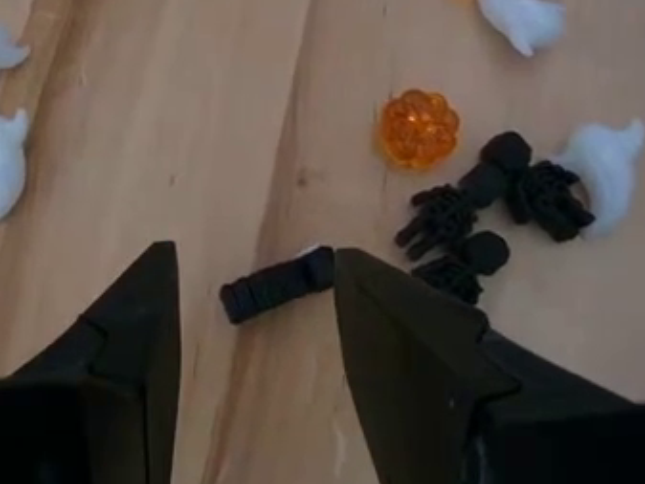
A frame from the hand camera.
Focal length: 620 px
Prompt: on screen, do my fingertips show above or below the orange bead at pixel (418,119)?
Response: The fingertips appear below the orange bead at pixel (418,119) in the image.

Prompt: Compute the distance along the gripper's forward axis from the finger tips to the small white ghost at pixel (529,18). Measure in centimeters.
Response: 9.3 centimeters.

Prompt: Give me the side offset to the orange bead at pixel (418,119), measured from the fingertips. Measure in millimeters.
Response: Around 43 millimeters to the right.

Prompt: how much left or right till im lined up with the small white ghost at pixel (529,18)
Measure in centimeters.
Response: For the small white ghost at pixel (529,18): 7.8 centimeters to the right.

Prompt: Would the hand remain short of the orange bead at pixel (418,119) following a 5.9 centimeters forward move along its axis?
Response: yes

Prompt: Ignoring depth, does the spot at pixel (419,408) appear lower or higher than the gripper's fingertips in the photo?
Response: The spot at pixel (419,408) is lower in the photo.

